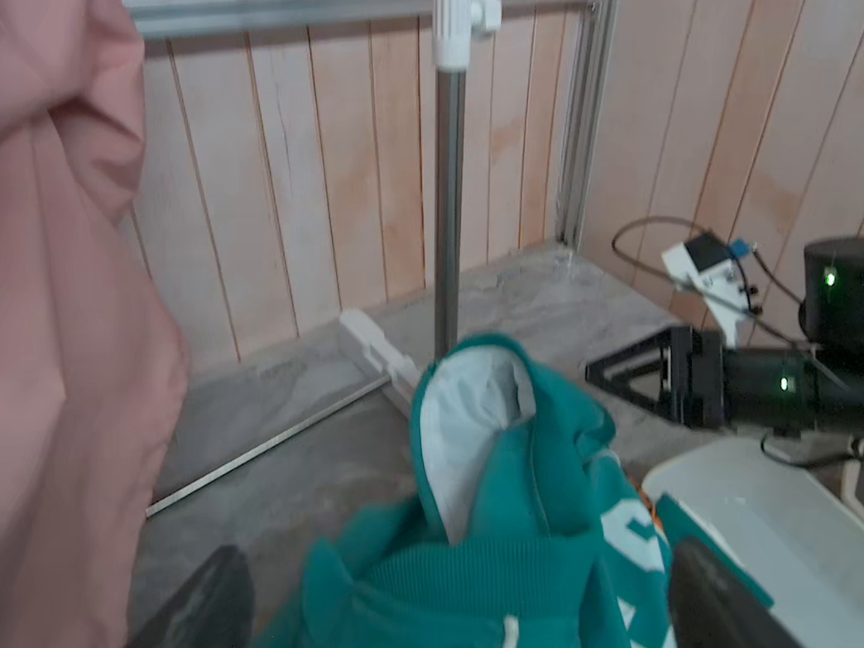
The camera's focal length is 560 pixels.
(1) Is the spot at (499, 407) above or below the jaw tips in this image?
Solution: Above
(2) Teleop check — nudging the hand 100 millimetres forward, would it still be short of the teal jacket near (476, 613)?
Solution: No
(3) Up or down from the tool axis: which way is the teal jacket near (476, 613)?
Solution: Down
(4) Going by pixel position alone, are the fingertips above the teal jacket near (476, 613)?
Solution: Yes
